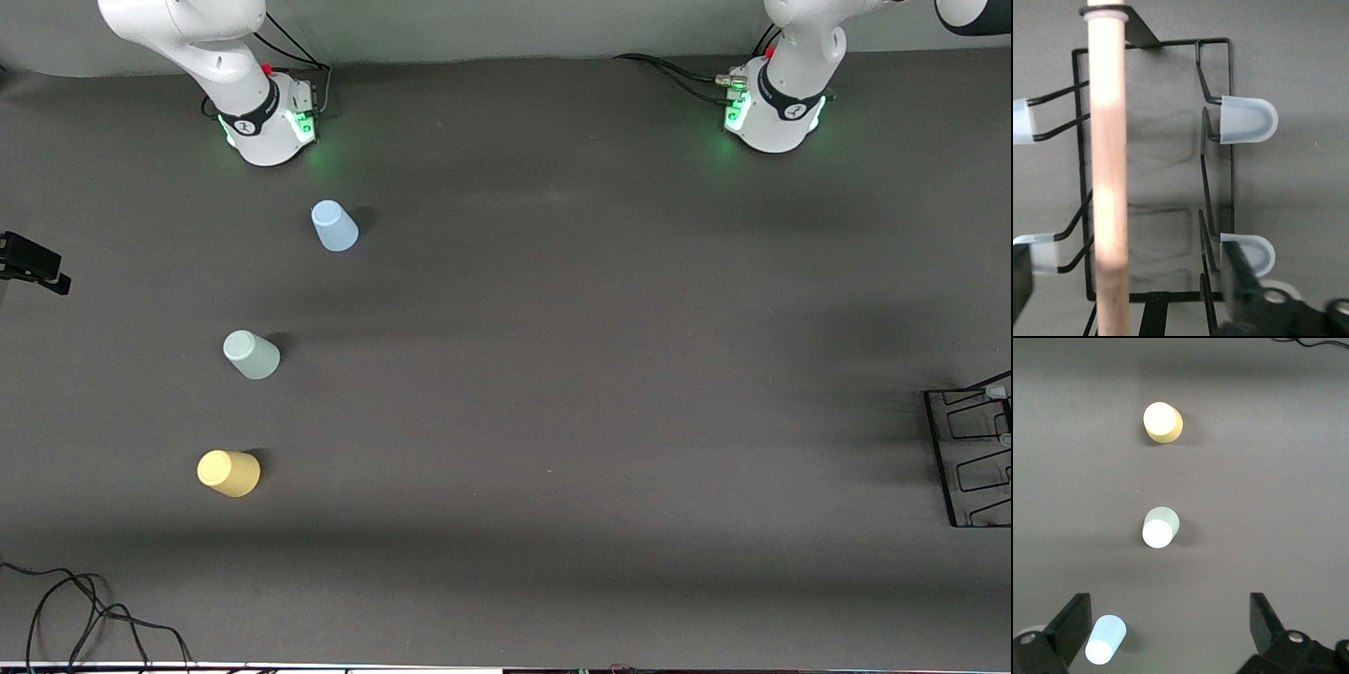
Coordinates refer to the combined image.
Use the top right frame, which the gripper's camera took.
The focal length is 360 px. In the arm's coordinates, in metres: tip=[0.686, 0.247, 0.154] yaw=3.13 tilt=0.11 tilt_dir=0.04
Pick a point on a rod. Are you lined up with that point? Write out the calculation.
Rod: pixel (1108, 147)
Spot straight below the gripper: (1127, 269)
Offset right in the picture: about -0.002 m
Offset up in the picture: about 0.059 m
Picture right, in the arm's axes = (cos(yaw), sin(yaw)) = (cos(3.13), sin(3.13)) = (-1.000, 0.012)
Picture up, in the arm's axes = (-sin(yaw), cos(yaw)) = (-0.012, -1.000)
Move = offset right * picture right + offset up * picture up = -0.002 * (-1.000, 0.012) + 0.059 * (-0.012, -1.000) = (0.001, -0.059) m
Goal = tip + move = (0.686, 0.247) + (0.001, -0.059) = (0.687, 0.188) m
Distance to move = sqrt(0.001^2 + (-0.059)^2) = 0.059 m
Lined up (within 0.02 m)? 0.059 >= 0.02, so no
